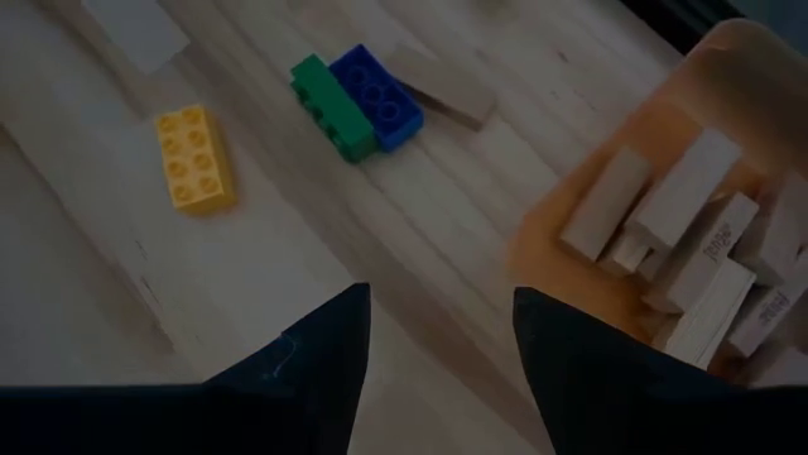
(1) how much left or right till im lined up with the green brick @ (323, 99)
I need it in meters. Leave out the unit. Use signs: + is right.
Solution: -0.06
(2) hand lined up w/ the blue brick @ (388, 106) to within 0.03m? Yes or no?
Solution: No.
(3) How deep is the pale tan wooden block @ (663, 215) relative to the fingertips, in the gripper's pointing direction, in meters? Leave out the unit.
Solution: 0.12
(4) If I wanted my jaws lined up with the pale tan wooden block @ (663, 215), how far would I slide sideways, in meters? Leave out the unit. Positive means right.
Solution: 0.13
(5) Camera-to-blue brick @ (388, 106) range, in meters? Leave out the unit.
Solution: 0.26
